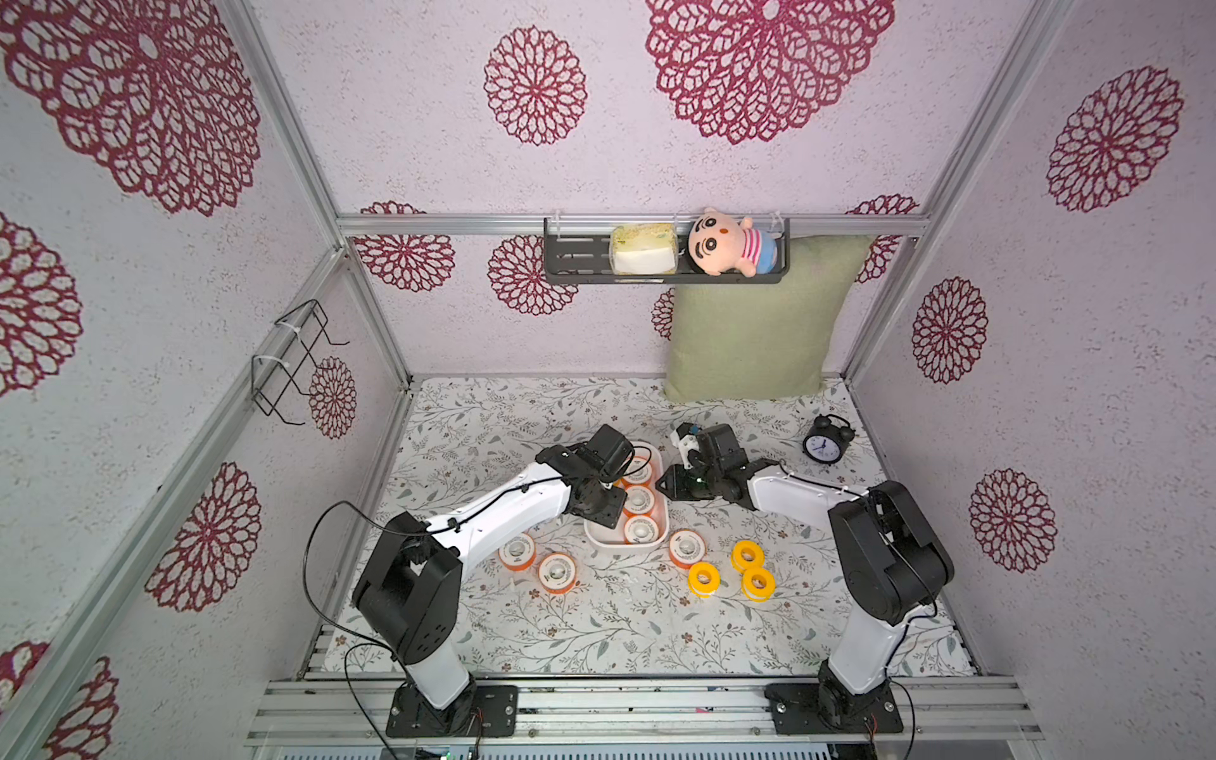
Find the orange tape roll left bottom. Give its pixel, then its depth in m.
(557, 574), 0.900 m
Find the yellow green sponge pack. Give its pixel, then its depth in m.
(636, 249), 0.923 m
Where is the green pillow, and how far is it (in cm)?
(729, 341), 103.2 cm
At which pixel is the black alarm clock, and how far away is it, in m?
(831, 432), 1.027 m
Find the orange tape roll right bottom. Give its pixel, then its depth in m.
(686, 548), 0.933 m
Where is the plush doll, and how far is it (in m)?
(719, 243), 0.859 m
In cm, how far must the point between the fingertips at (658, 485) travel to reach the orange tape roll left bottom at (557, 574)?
26.5
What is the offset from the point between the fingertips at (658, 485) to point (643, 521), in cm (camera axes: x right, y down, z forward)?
-3.1, 7.0, -1.8
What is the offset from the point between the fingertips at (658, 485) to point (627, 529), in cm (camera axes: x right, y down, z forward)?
-6.5, 8.5, -2.5
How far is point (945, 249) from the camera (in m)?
0.945
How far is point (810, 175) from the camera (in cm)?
91.2
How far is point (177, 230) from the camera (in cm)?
61.6
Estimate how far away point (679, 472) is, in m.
0.869
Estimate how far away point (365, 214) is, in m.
0.946
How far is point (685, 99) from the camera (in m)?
0.808
